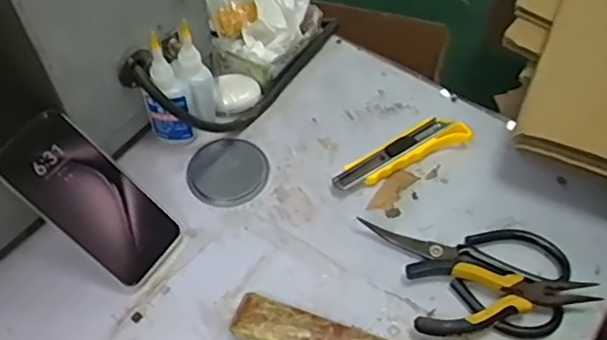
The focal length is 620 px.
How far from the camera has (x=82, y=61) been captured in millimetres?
527

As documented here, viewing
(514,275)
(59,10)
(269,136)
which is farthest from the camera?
(269,136)

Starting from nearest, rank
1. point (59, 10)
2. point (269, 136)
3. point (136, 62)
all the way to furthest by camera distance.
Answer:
1. point (59, 10)
2. point (136, 62)
3. point (269, 136)

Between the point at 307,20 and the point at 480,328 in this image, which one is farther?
the point at 307,20

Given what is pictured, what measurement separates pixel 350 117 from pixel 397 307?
22.8cm

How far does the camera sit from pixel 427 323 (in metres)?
0.52

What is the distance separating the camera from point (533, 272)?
21.99 inches

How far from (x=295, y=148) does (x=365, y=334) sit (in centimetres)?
21.9

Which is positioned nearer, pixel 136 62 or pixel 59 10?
pixel 59 10

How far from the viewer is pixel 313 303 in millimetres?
548

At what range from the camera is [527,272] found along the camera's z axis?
1.829 feet

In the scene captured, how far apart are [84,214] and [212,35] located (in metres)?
0.25

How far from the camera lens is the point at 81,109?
0.55m

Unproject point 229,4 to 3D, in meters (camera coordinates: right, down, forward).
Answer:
(-0.085, -0.190, 0.706)

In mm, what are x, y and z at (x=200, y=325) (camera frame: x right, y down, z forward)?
(-91, 137, 545)

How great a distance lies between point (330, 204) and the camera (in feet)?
2.01

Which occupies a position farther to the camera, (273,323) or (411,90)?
(411,90)

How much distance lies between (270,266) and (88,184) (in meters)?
0.18

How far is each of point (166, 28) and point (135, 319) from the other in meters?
0.28

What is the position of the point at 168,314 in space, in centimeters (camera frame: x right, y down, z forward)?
(-12.0, 12.9, 54.7)

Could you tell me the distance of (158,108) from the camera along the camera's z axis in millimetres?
616

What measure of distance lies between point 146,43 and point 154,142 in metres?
0.11

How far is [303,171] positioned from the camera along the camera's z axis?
0.64 metres
